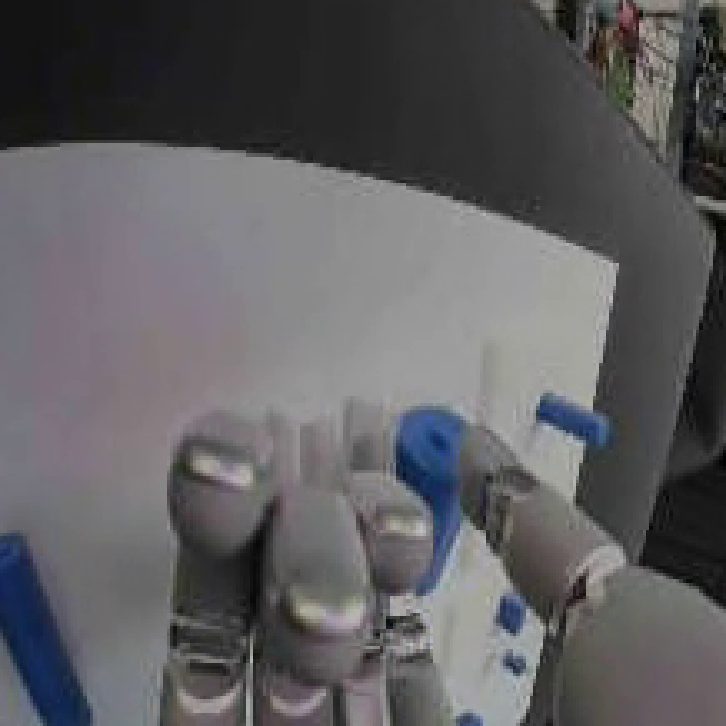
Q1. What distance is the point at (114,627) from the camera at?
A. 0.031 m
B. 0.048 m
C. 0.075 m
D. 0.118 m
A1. D

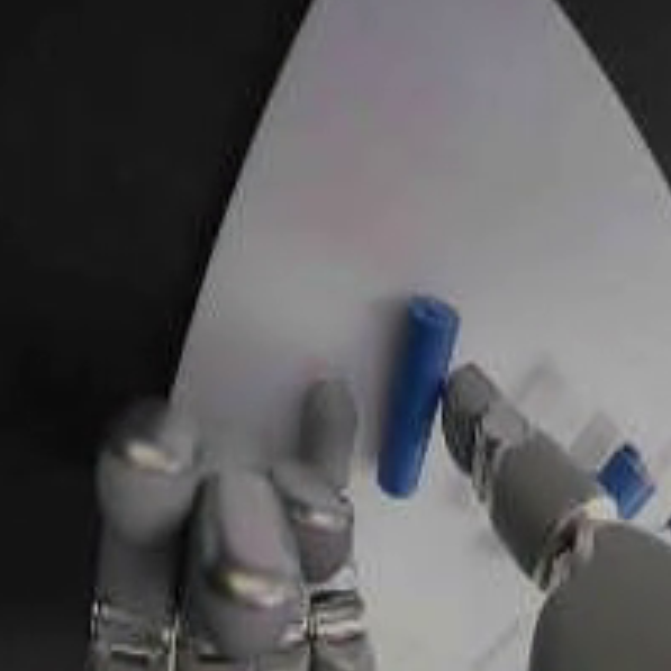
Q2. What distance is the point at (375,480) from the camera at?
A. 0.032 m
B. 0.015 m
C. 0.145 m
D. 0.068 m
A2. C

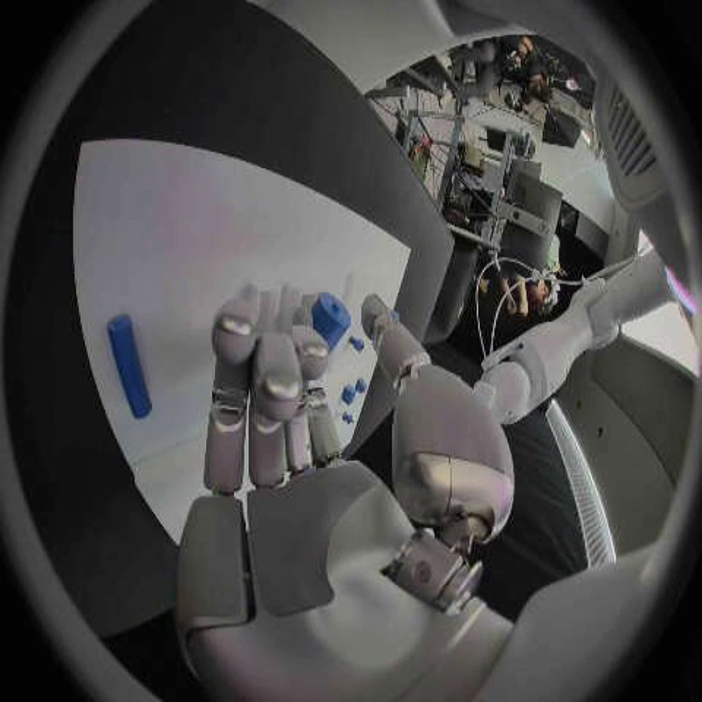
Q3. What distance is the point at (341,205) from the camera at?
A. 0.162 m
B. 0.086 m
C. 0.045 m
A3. A

